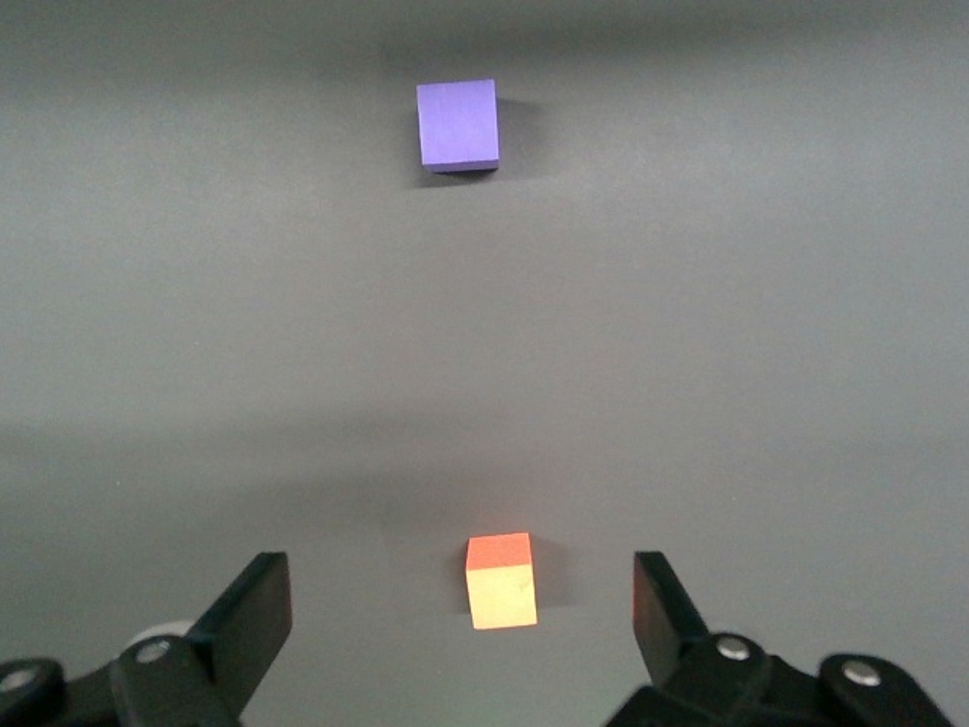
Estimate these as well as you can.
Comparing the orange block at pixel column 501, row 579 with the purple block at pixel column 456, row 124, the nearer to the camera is the purple block.
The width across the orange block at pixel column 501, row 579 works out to 63 mm.
